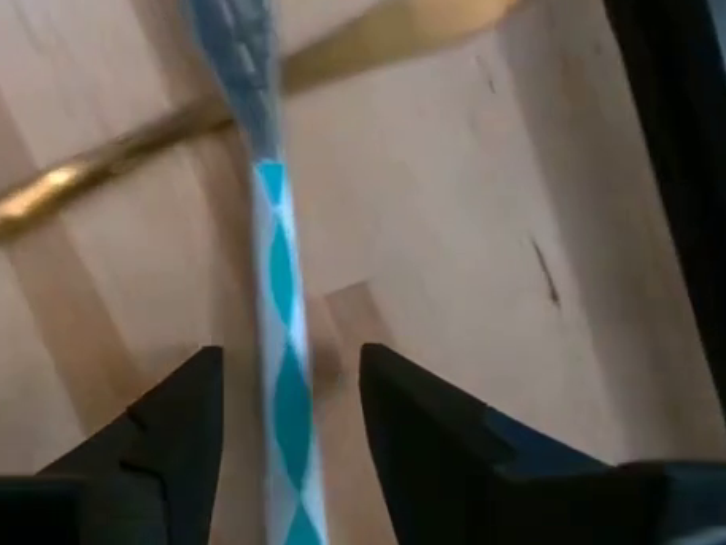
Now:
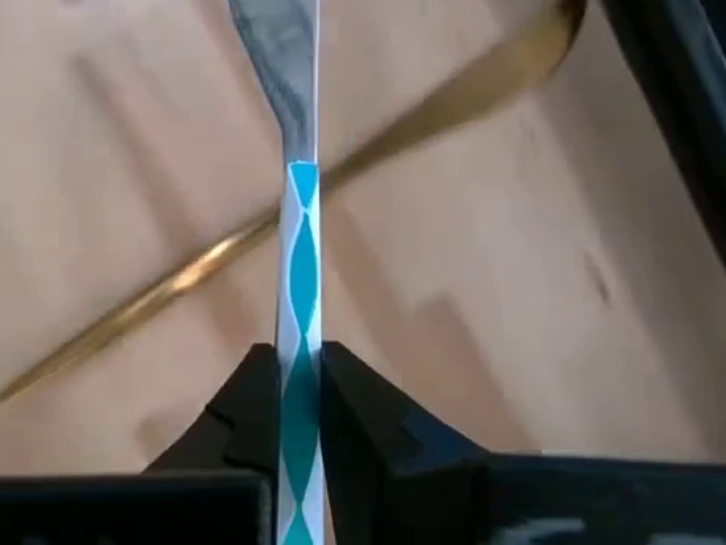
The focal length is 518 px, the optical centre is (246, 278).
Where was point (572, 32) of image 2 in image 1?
out of view
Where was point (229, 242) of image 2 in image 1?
[77, 167]
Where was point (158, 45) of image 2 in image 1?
out of view
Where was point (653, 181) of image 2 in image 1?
[620, 164]
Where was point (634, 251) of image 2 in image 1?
[592, 248]
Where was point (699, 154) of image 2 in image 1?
[677, 134]
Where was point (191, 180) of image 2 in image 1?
[27, 73]
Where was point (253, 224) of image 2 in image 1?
[112, 150]
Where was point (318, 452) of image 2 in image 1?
on the gripper
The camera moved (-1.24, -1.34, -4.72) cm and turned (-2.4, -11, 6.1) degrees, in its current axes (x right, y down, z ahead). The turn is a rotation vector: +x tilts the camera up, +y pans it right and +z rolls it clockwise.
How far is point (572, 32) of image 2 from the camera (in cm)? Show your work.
In image 1: out of view, so can't triangulate
Depth by eye ≈ 14.1 cm
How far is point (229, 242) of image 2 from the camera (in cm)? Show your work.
In image 1: (77, 167)
Lens distortion: small
Corrected for the turn = (77, 167) rotated by (2.4, 11, -6.1) degrees = (169, 162)
Shift in y = 162 - 242 = -80 px
Pixels from centre = 162 - 278 = -116 px
Depth = (focal length * move down - pixels from centre * move ahead) / shift = (518 * (-1.34) - (-116) * (-4.72)) / (-80) = (-694.12 - 547.52) / (-80) = -1241.64 / (-80) = 15.5 cm
